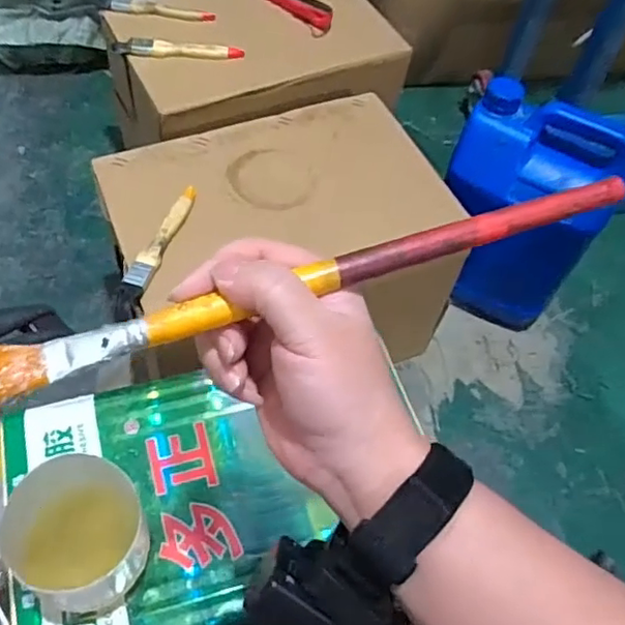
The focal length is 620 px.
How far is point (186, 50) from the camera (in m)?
0.790
